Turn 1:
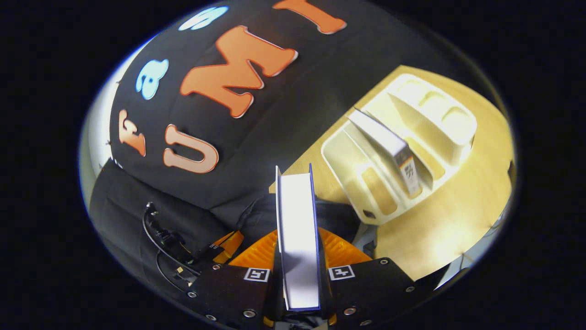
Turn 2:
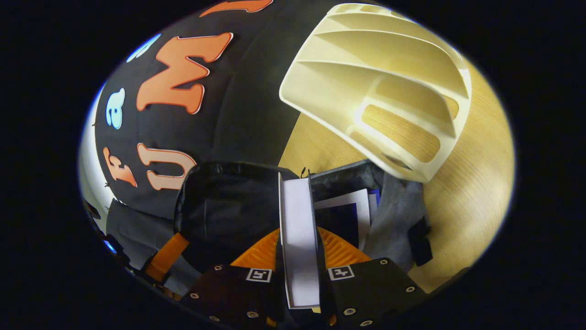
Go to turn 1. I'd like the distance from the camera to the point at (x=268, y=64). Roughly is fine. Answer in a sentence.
Judging by eye, the point at (x=268, y=64) is 37 cm from the camera.
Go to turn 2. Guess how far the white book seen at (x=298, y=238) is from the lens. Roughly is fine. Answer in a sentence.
The white book seen at (x=298, y=238) sits 12 cm from the camera.
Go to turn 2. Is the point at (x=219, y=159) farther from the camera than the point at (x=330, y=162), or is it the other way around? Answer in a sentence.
Of the point at (x=219, y=159) and the point at (x=330, y=162), the one sitting further away is the point at (x=219, y=159).
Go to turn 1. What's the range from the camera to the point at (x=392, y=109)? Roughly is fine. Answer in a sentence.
The image puts the point at (x=392, y=109) at a depth of 29 cm.
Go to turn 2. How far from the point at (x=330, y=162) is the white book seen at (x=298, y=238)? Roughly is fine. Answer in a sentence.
In the real scene, the white book seen at (x=298, y=238) and the point at (x=330, y=162) are separated by 28 cm, point to point.
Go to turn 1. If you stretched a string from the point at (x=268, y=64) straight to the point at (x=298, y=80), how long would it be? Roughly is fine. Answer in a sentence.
The direct distance between the point at (x=268, y=64) and the point at (x=298, y=80) works out to 13 cm.
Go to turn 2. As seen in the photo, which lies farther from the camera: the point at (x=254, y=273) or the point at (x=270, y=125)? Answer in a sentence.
Of the point at (x=254, y=273) and the point at (x=270, y=125), the more remote from the camera is the point at (x=270, y=125).
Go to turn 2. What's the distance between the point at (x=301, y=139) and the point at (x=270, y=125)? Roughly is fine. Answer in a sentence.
The distance of the point at (x=301, y=139) from the point at (x=270, y=125) is about 15 cm.
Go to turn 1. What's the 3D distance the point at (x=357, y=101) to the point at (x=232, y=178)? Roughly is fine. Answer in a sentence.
The distance from the point at (x=357, y=101) to the point at (x=232, y=178) is 72 cm.
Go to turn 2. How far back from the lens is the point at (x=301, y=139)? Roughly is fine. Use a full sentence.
The distance from the camera to the point at (x=301, y=139) comes out to 53 cm.
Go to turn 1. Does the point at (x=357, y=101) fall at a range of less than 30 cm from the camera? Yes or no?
No
